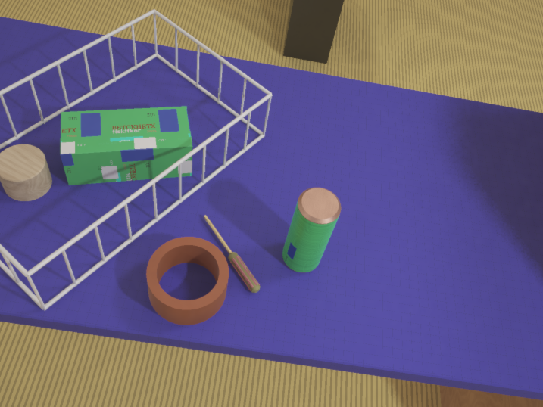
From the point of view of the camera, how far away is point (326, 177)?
0.86 meters

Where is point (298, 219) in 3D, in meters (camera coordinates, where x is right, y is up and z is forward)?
(0.033, -0.019, 0.666)

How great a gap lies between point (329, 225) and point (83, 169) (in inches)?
13.83

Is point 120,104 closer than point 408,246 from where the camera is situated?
No

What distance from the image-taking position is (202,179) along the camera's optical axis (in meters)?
0.81

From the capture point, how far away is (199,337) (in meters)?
0.69

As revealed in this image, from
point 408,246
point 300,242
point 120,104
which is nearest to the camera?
point 300,242

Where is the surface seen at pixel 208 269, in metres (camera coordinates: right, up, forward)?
(-0.084, -0.088, 0.740)

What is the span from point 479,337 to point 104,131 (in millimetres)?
579

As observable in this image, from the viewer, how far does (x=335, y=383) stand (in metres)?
1.35

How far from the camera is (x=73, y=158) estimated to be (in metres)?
0.74

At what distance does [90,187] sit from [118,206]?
14.6 cm

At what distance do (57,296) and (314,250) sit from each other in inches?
12.72

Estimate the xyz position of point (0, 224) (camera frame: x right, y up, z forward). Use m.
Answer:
(-0.359, -0.028, 0.740)

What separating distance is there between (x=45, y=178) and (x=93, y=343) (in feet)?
2.28

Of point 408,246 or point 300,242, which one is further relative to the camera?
point 408,246

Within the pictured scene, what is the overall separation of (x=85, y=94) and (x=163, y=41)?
1.14 m

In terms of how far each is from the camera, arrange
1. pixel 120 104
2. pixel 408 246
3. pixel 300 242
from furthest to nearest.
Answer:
pixel 120 104
pixel 408 246
pixel 300 242

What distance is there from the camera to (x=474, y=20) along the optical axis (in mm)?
2271

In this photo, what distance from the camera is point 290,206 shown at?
0.82 m

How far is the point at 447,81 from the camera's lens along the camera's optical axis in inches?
80.13

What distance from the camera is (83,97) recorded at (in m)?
0.88
